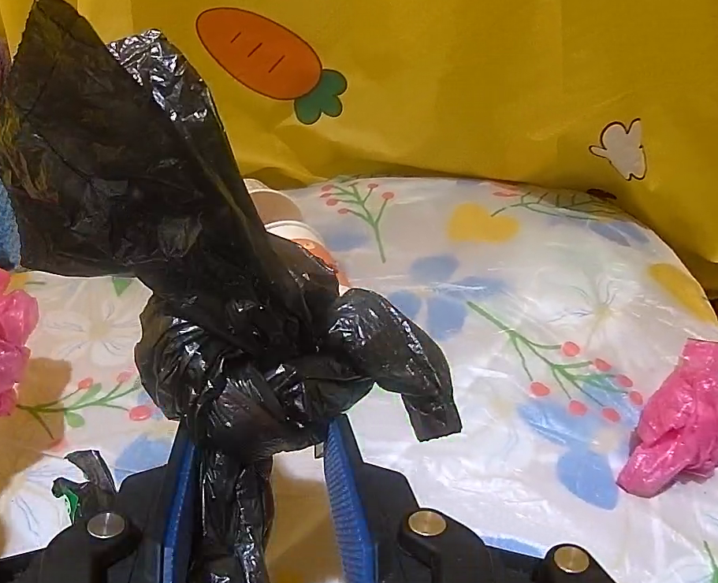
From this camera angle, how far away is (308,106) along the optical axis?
477 millimetres

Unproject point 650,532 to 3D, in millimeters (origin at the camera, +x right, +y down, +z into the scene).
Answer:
(147, 109, 183)

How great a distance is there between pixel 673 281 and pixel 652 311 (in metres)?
0.054

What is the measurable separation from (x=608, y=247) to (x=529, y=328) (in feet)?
0.417

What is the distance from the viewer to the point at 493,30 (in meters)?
0.338

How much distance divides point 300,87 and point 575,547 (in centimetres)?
47.7

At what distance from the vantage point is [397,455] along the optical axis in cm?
22.9

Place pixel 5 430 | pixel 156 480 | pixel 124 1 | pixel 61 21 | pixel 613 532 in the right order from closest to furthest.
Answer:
pixel 61 21
pixel 156 480
pixel 613 532
pixel 5 430
pixel 124 1

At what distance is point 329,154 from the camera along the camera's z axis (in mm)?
494

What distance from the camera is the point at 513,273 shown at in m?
0.351

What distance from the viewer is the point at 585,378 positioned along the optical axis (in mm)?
268

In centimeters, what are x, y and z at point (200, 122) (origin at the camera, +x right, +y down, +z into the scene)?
(-2.7, -3.1, 8.1)

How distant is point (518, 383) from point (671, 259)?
227 mm

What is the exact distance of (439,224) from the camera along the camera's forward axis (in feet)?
1.353

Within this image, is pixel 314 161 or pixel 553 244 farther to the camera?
pixel 314 161

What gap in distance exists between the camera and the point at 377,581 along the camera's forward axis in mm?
67

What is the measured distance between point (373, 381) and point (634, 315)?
273 mm

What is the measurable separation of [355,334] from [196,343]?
1.38 inches

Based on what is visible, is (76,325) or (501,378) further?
(76,325)

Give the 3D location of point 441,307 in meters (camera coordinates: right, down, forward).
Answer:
(0.057, 0.011, 0.333)

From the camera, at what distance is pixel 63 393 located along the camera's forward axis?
10.31 inches

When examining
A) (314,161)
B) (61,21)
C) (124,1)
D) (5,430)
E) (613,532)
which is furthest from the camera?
(314,161)

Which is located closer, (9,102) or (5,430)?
(9,102)
